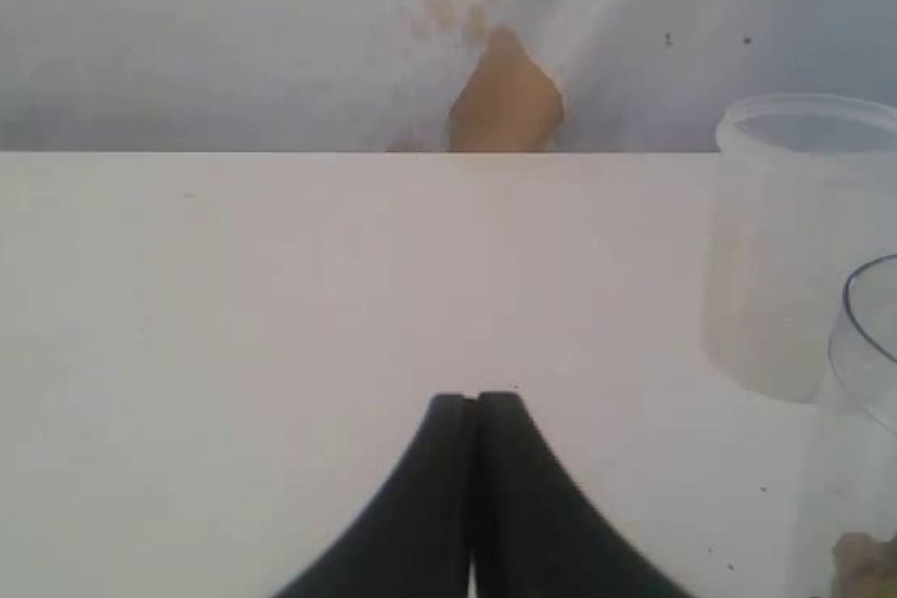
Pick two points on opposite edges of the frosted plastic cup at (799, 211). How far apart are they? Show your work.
True size ≈ 15.7 cm
Edges: (736, 380), (842, 98)
Size in the image = √((842 − 736)² + (380 − 98)²) = 301 px
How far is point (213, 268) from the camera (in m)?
0.523
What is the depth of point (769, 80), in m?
0.698
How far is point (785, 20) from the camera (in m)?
0.661
